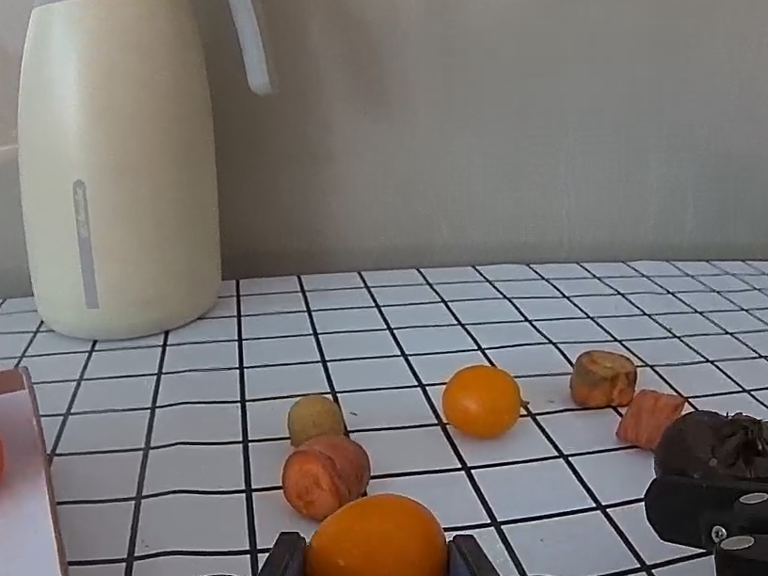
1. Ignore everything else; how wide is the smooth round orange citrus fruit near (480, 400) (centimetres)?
approx. 3.6 centimetres
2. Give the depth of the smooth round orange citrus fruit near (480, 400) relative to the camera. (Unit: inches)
approx. 12.4 inches
